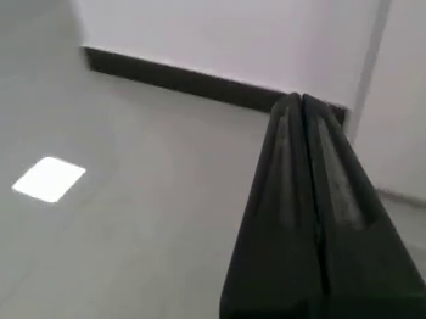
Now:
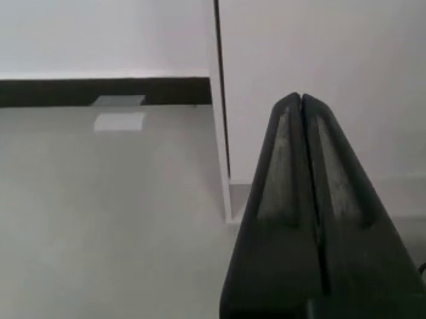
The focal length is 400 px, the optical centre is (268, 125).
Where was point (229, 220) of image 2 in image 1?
hidden
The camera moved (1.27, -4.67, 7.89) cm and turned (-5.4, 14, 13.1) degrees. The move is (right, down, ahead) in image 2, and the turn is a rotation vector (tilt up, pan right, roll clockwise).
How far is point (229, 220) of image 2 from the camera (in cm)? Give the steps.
Match in image 1: hidden, so can't triangulate
Depth by eye ≈ 45.7 cm
